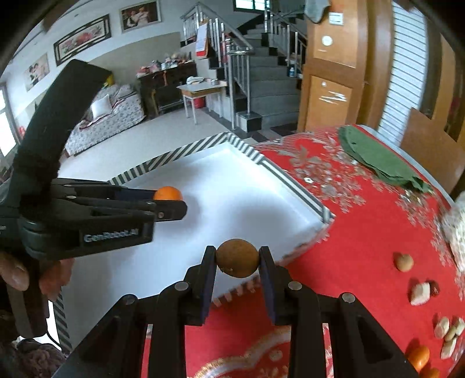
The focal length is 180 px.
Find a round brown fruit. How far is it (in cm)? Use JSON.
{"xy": [238, 259], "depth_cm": 10.7}
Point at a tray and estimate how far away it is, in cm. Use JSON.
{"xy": [236, 193], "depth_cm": 23.9}
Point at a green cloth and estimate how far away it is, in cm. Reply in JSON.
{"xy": [381, 160], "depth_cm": 26.4}
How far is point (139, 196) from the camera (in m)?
0.160
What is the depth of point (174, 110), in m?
2.748
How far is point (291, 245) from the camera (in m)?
0.184
